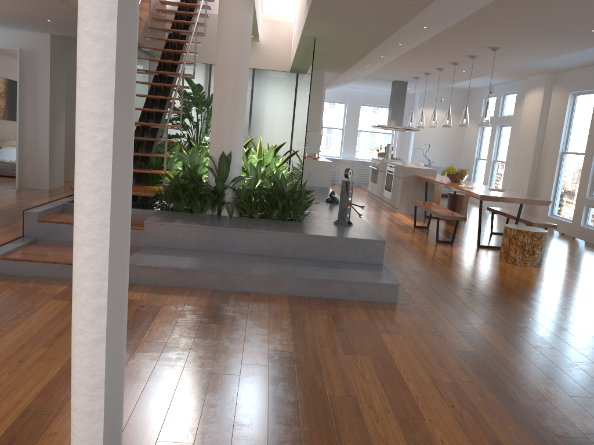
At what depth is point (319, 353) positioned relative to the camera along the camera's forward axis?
294 cm

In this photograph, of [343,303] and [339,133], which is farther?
[339,133]

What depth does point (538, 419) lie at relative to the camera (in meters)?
2.43

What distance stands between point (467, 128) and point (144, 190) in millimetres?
10149

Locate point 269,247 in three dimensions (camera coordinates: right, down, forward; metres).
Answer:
(-0.24, 0.22, 4.47)

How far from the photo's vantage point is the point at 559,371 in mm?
2993

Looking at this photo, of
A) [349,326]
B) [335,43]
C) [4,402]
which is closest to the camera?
[4,402]

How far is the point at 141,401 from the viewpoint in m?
2.26

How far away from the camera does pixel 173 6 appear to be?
7.94 m

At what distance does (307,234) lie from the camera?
176 inches

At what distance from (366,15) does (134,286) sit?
9.63ft

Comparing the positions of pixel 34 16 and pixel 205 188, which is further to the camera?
pixel 34 16

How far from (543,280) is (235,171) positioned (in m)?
3.25

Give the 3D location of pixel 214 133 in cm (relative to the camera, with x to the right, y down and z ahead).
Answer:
(-79, -86, 494)

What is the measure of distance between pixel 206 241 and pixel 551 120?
7.44 meters

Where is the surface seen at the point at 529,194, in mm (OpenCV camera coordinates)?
(4361, -516, 9632)

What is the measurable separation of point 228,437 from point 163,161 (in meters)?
4.39

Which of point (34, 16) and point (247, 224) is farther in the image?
point (34, 16)

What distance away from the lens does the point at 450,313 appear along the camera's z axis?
387cm

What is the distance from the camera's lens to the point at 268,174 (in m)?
5.95

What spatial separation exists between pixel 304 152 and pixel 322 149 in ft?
26.8

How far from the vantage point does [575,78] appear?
8.58 metres

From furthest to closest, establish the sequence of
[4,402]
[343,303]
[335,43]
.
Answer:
[335,43], [343,303], [4,402]
